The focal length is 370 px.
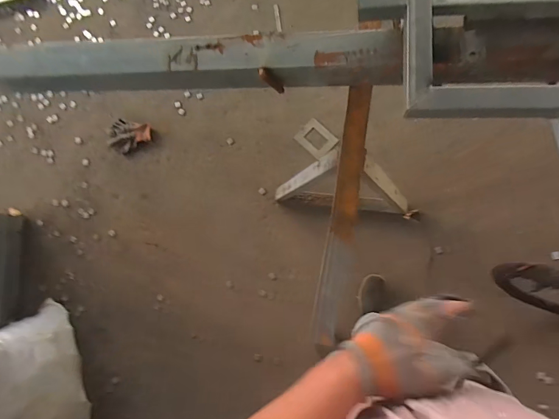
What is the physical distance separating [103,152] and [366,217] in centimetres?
104.8

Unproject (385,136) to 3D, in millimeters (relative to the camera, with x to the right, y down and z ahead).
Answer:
(414, -287, 1436)

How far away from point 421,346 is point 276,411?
0.562ft

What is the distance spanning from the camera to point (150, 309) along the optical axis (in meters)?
1.352

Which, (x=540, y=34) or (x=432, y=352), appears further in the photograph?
(x=540, y=34)

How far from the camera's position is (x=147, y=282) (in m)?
1.368

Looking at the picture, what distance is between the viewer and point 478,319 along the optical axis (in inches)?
51.56

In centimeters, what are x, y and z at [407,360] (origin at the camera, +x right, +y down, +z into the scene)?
(13.8, 16.3, 39.4)

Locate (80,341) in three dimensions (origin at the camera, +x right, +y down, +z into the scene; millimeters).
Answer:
(-717, 476, 1318)

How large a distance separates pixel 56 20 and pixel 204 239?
111.4cm

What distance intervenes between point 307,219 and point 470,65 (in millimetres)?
791

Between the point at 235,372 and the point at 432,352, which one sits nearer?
the point at 432,352

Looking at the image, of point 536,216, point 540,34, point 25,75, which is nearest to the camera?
point 540,34

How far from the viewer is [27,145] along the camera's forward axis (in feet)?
4.847

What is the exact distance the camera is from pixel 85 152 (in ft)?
4.732

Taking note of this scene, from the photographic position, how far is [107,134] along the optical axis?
4.767 feet

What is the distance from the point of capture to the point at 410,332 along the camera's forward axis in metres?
0.415

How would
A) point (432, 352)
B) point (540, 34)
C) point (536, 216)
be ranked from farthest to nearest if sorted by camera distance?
point (536, 216) → point (540, 34) → point (432, 352)

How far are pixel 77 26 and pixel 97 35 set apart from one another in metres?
0.095

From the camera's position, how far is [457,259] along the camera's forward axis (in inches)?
51.66

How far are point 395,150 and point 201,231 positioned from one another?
81.1 cm

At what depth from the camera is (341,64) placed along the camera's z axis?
709mm

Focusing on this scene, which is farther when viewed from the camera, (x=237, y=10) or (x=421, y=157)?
(x=237, y=10)
